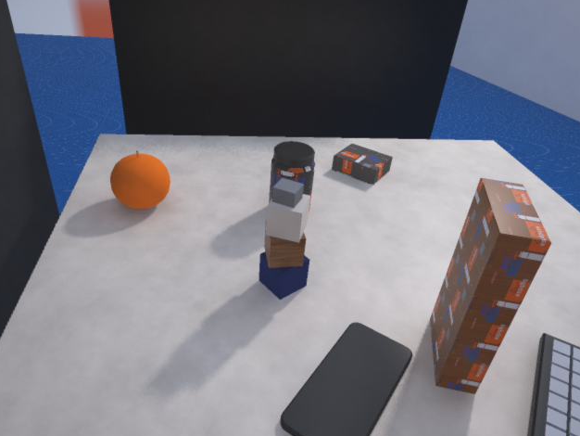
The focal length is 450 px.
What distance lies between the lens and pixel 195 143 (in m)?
0.84

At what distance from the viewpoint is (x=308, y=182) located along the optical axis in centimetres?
62.5

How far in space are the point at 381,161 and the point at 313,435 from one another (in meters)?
0.50

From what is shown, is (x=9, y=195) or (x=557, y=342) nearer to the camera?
(x=557, y=342)

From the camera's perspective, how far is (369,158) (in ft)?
2.56

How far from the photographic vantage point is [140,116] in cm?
112.9

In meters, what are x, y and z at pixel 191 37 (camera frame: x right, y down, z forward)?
(-0.227, -0.416, 1.042)

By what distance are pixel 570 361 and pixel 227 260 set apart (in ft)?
1.29

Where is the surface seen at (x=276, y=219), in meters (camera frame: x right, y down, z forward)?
(-0.014, 0.001, 0.471)

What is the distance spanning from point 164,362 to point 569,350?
412 mm

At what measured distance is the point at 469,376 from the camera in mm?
421

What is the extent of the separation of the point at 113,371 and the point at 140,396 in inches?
1.58

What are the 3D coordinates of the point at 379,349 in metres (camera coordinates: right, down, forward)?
(0.091, 0.134, 0.459)

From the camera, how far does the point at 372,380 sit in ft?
1.40

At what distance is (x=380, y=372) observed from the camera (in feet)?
1.43

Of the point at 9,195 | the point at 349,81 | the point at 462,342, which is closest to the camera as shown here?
the point at 462,342

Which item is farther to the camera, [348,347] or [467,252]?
[348,347]

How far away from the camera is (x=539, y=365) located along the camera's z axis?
454mm

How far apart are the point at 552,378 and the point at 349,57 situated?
2.901 feet

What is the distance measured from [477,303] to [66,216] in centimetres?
52.8

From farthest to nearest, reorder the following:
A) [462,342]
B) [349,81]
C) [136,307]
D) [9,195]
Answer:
[349,81], [9,195], [136,307], [462,342]

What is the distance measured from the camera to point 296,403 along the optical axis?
401mm

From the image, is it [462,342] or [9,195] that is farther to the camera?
[9,195]
